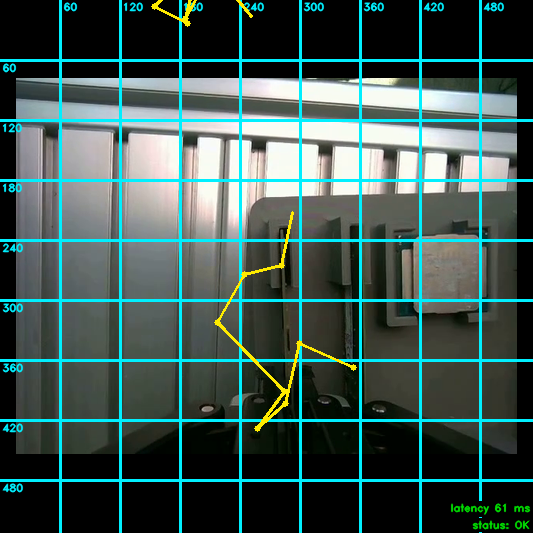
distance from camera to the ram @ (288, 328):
16.2 centimetres
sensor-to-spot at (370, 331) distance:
18.1 centimetres
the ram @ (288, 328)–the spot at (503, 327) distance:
13.5 centimetres
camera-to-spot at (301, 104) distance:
18.1 centimetres
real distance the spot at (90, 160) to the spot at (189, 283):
9.1 centimetres
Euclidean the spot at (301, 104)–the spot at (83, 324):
18.3 centimetres
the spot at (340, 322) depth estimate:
18.0 centimetres
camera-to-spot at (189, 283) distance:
18.3 centimetres
